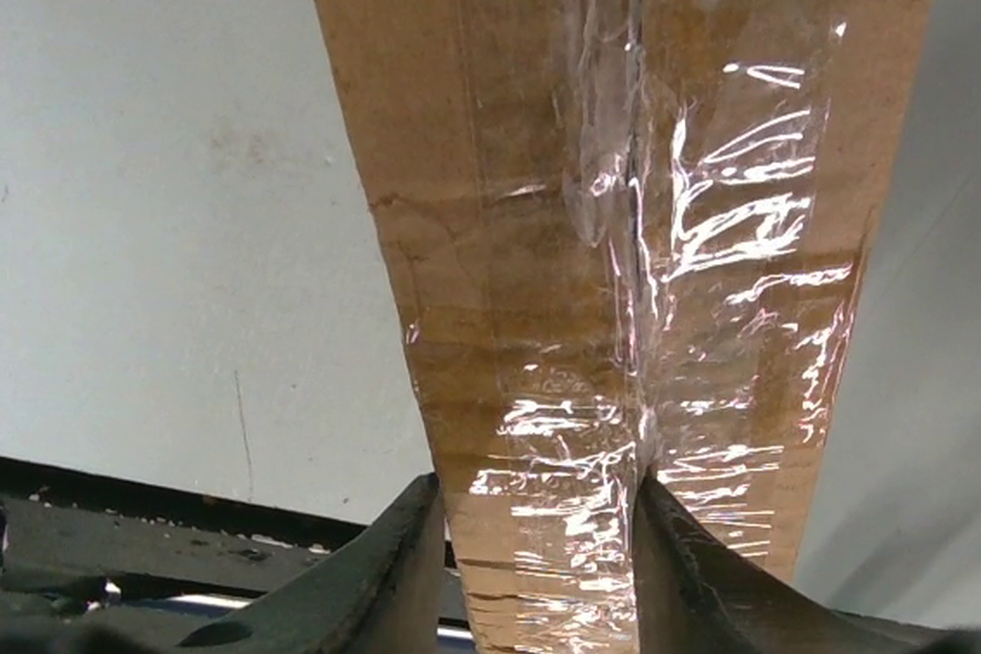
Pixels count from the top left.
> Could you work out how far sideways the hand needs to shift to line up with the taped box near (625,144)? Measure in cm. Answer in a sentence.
The lateral shift required before the jaws line up with the taped box near (625,144) is 1.3 centimetres right.
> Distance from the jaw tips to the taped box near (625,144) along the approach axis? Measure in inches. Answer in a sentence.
Depth-wise, along the approach, the taped box near (625,144) lies in front of the fingers by 0.5 inches.
